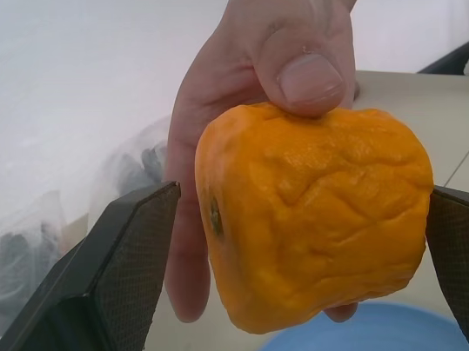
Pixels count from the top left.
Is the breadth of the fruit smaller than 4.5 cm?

no

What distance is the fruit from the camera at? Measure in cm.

roughly 7.5 cm

